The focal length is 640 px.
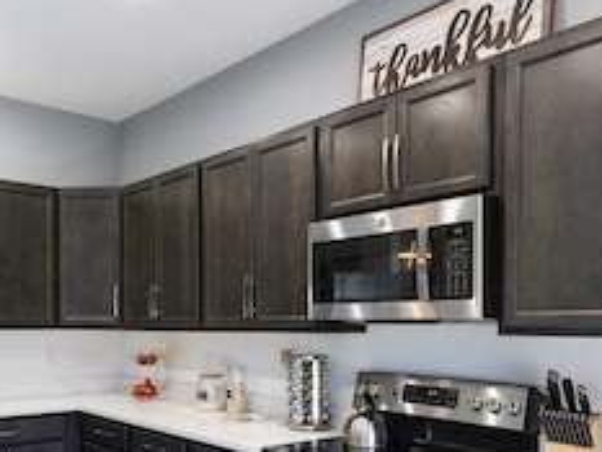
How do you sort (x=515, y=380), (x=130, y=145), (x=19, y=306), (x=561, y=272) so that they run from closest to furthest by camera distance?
(x=561, y=272), (x=515, y=380), (x=19, y=306), (x=130, y=145)

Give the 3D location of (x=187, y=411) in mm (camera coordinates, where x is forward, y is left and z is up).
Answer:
(3438, 653, -1063)

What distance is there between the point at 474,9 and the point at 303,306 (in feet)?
4.31

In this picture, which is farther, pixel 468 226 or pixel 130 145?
pixel 130 145

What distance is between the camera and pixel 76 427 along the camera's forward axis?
3440 mm

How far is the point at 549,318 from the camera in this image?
2040 mm

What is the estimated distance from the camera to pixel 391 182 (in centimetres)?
253

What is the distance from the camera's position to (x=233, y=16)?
10.7 ft

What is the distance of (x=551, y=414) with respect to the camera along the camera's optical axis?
6.84ft

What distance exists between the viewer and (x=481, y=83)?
232 cm

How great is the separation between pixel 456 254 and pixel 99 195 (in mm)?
2466

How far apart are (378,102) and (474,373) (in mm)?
1104

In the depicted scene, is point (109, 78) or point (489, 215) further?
point (109, 78)

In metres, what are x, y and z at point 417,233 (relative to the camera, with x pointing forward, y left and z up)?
(2.36, -0.39, -0.05)

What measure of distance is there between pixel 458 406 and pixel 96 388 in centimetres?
274

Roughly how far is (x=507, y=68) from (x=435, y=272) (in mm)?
678

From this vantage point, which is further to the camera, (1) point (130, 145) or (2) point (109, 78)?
(1) point (130, 145)

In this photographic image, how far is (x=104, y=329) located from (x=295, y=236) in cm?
198

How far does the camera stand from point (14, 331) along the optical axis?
387 centimetres

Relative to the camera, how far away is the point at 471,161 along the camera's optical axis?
2.31 metres

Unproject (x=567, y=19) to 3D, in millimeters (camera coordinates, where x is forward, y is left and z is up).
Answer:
(2497, -874, 667)

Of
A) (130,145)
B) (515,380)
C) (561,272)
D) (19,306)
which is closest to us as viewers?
(561,272)

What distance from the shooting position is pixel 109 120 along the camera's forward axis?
461 cm
